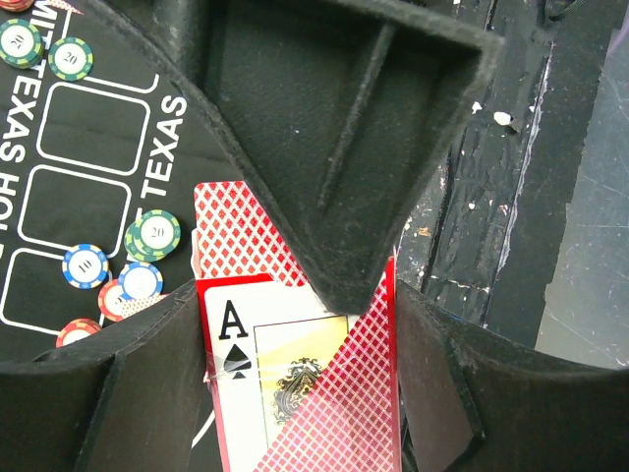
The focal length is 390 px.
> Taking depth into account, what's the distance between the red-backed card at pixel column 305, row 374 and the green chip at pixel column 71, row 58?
About 0.372 m
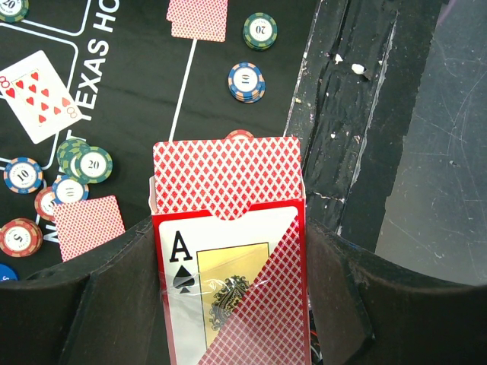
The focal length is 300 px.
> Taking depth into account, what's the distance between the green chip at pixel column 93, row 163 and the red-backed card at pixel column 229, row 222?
About 0.254 m
